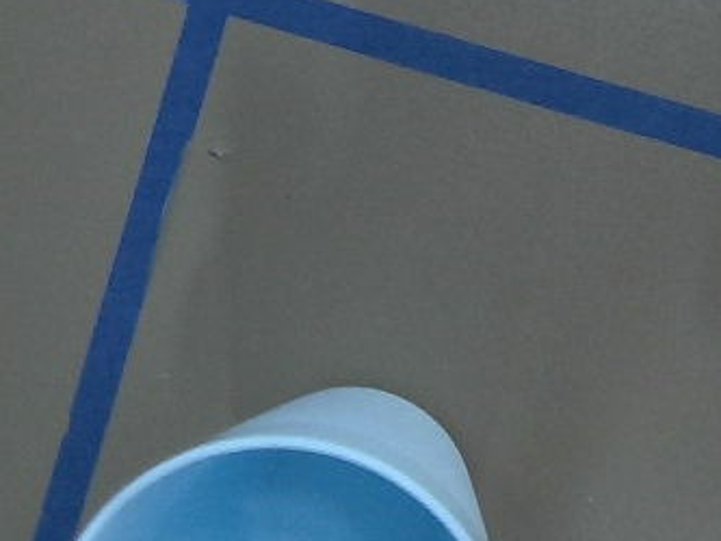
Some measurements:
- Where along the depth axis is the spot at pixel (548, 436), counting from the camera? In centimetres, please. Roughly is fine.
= 24
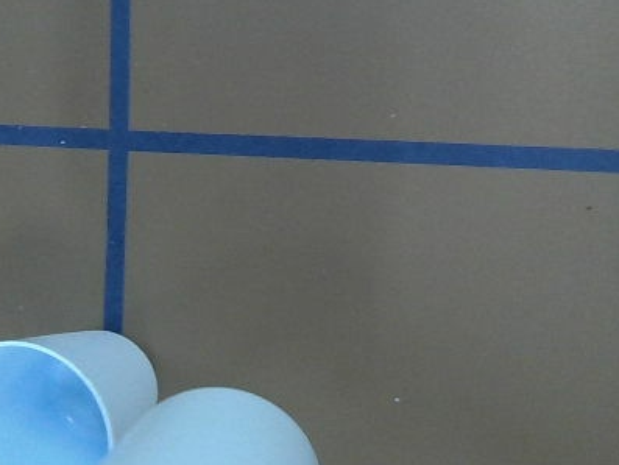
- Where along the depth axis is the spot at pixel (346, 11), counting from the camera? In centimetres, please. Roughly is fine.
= 33
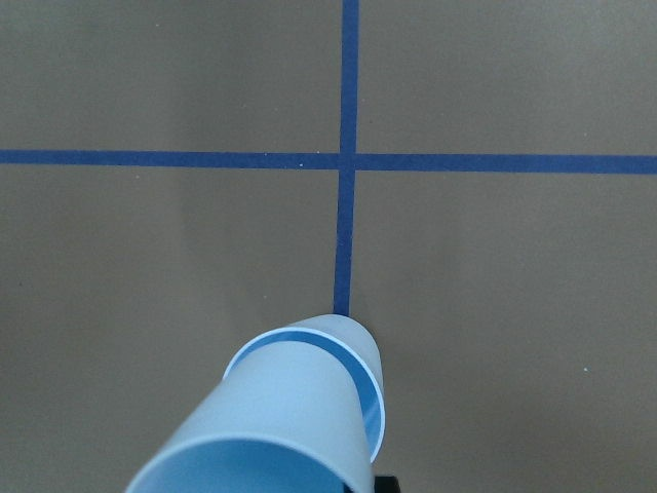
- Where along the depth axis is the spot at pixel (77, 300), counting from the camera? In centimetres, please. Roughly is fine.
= 33
